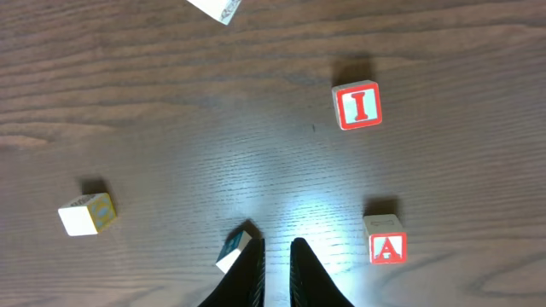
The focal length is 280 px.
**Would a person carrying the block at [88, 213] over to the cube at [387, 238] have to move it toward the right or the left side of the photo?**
right

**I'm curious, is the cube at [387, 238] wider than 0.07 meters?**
no

